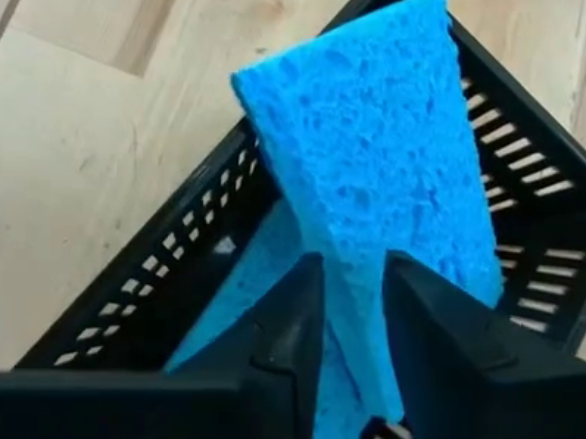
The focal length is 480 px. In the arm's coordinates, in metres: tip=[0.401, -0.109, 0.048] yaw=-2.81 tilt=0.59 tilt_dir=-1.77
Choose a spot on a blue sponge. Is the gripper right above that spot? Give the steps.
Blue sponge: pixel (376, 183)
Spot straight below the gripper: (357, 270)
Error right in the picture: about 0.001 m
Error up in the picture: about 0.020 m
Picture right, in the arm's axes = (cos(yaw), sin(yaw)) = (cos(-2.81), sin(-2.81)) = (-0.946, -0.326)
Picture up, in the arm's axes = (-sin(yaw), cos(yaw)) = (0.326, -0.946)
Move = error right * picture right + error up * picture up = 0.001 * (-0.946, -0.326) + 0.020 * (0.326, -0.946) = (0.006, -0.019) m
New position = tip + move = (0.401, -0.109) + (0.006, -0.019) = (0.407, -0.128) m
Length of the move = sqrt(0.006^2 + (-0.019)^2) = 0.01992 m
Lined up (within 0.02 m)? 0.01992 < 0.02, so yes
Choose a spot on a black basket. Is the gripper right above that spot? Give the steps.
Black basket: pixel (545, 236)
Spot straight below the gripper: (357, 270)
Error right in the picture: about 0.071 m
Error up in the picture: about 0.009 m
Picture right, in the arm's axes = (cos(yaw), sin(yaw)) = (cos(-2.81), sin(-2.81)) = (-0.946, -0.326)
Picture up, in the arm's axes = (-sin(yaw), cos(yaw)) = (0.326, -0.946)
Move = error right * picture right + error up * picture up = 0.071 * (-0.946, -0.326) + 0.009 * (0.326, -0.946) = (-0.064, -0.032) m
New position = tip + move = (0.401, -0.109) + (-0.064, -0.032) = (0.337, -0.141) m
Length of the move = sqrt((-0.064)^2 + (-0.032)^2) = 0.072 m
Lined up (within 0.02 m)? 0.072 >= 0.02, so no
